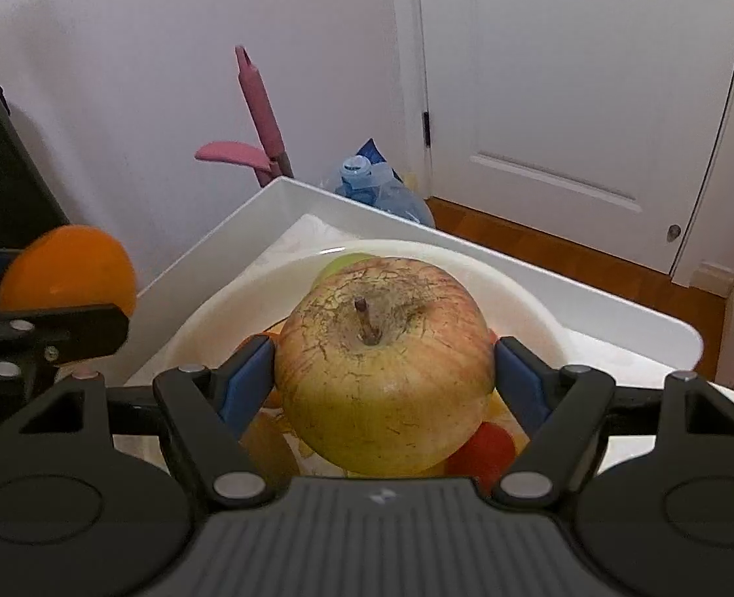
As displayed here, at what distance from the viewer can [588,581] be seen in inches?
1.67

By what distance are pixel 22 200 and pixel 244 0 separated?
525 millimetres

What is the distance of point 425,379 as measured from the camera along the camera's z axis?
0.12 metres

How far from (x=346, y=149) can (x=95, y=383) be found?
113.6 centimetres

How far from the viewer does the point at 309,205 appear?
31.3 cm

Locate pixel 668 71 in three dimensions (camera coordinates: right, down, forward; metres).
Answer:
(0.632, -0.452, 0.796)

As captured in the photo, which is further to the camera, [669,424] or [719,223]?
[719,223]

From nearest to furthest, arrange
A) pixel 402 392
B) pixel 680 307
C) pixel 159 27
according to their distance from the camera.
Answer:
pixel 402 392
pixel 159 27
pixel 680 307

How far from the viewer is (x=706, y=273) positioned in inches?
42.30

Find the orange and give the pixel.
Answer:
(70, 271)

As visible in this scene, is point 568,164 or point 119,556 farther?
point 568,164

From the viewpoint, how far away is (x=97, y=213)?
0.68m

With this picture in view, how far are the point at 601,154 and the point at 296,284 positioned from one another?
1.04 meters

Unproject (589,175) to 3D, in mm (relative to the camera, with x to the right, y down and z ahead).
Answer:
(562, -297, 1114)

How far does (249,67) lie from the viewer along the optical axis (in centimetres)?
39.2

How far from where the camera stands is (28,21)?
445 millimetres

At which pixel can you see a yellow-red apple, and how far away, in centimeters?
(382, 369), 11.8 centimeters

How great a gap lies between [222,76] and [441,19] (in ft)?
1.92

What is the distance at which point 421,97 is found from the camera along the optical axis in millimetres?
1234
